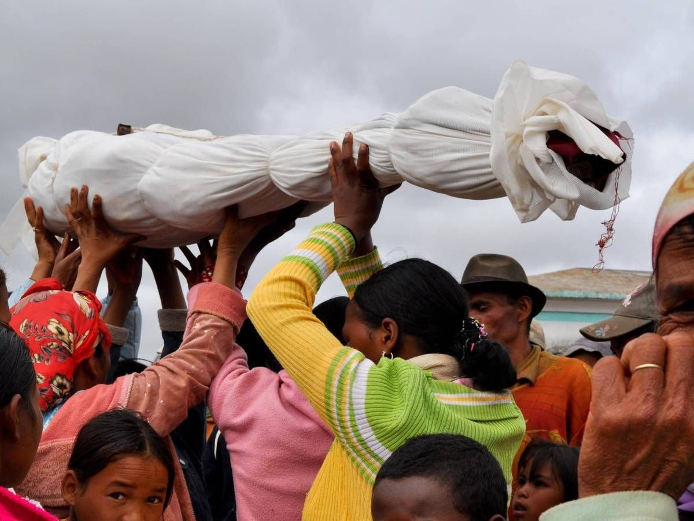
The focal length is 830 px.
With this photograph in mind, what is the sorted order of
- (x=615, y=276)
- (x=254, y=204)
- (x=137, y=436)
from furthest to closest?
(x=615, y=276), (x=254, y=204), (x=137, y=436)

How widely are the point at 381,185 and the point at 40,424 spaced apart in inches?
54.4

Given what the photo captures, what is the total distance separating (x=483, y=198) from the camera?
8.31 feet

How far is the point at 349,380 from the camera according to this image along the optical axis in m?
2.17

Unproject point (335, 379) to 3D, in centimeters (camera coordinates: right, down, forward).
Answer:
(-3, 31, 219)

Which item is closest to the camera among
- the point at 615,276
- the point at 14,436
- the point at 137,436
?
the point at 14,436

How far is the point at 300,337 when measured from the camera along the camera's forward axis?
229 centimetres

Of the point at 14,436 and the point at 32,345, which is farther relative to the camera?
the point at 32,345

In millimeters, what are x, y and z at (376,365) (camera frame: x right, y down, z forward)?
(80, 283, 2252)

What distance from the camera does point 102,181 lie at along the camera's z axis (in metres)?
3.23

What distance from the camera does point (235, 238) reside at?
3.07 meters

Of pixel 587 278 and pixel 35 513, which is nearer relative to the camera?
pixel 35 513

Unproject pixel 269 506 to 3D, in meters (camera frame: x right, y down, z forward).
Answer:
(-0.24, 0.76, 2.57)

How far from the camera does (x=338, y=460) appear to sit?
232 centimetres

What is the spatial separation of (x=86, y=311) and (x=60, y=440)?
44 cm

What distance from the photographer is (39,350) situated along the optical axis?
2.58 meters

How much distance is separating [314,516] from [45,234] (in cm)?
213

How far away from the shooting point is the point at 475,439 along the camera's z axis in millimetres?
2232

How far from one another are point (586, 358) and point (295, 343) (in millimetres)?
3025

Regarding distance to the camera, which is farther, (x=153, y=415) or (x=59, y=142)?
(x=59, y=142)

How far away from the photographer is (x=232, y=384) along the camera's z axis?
2676 mm

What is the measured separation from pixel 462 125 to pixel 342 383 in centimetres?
83

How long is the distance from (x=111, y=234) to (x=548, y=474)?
1934mm
